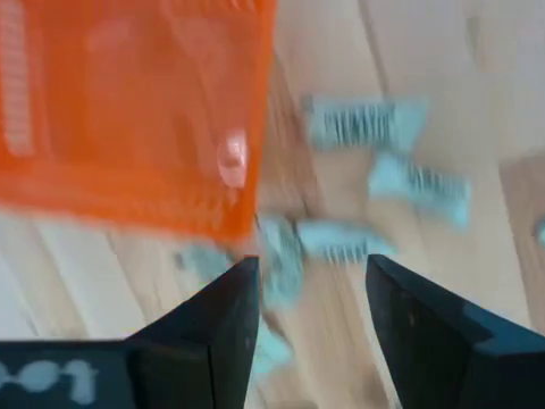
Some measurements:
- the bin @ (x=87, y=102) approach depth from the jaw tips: 0.112 m
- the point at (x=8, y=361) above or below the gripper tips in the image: Below
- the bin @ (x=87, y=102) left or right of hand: Left
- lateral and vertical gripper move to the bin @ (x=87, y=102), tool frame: 0.118 m to the left, 0.041 m up
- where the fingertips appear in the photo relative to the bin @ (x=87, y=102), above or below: Below
